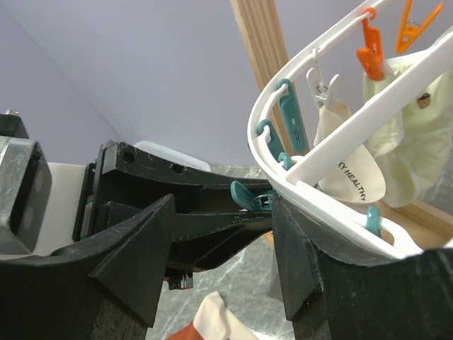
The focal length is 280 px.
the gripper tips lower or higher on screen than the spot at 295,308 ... higher
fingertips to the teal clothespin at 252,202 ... 41mm
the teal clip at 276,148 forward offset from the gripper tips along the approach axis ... 43mm
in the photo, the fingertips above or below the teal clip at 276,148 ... below
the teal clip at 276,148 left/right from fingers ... right 33mm
